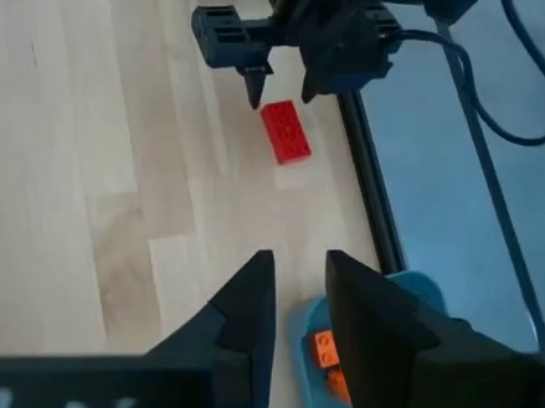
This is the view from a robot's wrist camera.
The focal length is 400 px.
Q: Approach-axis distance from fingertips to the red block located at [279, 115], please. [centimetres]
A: 34.1 cm.
